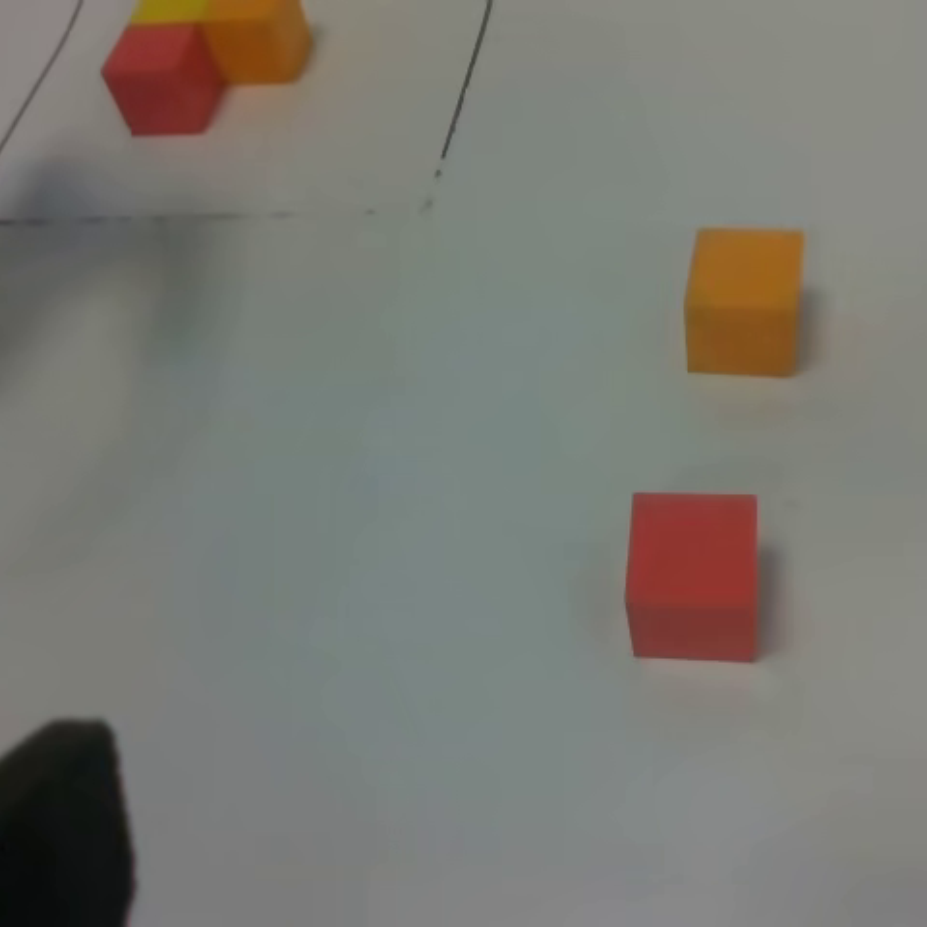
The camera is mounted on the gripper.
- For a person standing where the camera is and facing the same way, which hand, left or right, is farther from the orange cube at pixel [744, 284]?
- Left
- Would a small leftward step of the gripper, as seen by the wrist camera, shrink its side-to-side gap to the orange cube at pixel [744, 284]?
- No
